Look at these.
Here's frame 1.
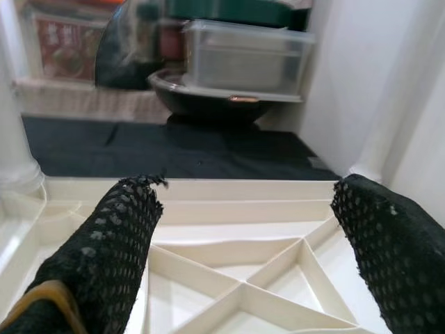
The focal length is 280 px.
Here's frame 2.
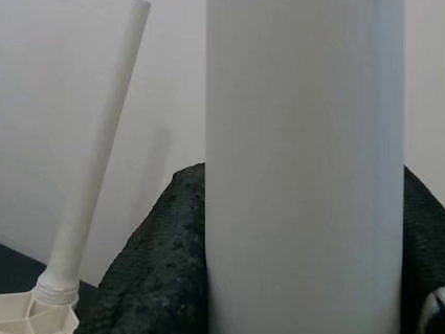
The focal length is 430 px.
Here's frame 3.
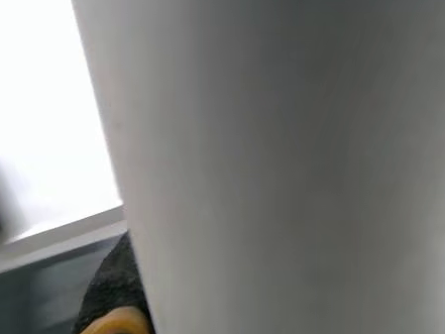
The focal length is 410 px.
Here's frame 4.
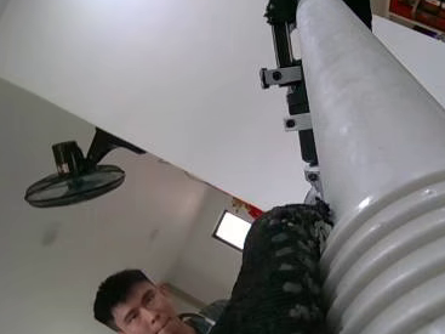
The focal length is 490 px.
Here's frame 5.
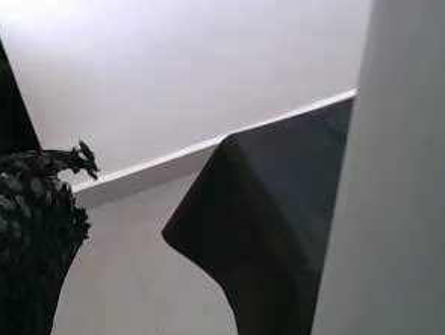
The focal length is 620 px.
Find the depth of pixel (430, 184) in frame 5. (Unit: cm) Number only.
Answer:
9.7
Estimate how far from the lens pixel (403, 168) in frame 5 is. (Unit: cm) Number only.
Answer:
10.1
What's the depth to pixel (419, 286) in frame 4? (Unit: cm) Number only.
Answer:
6.7
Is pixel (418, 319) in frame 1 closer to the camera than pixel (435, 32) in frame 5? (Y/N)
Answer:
Y
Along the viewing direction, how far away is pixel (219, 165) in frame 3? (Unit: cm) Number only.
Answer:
5.4
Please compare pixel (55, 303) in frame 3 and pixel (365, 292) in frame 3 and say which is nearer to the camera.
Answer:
pixel (365, 292) in frame 3
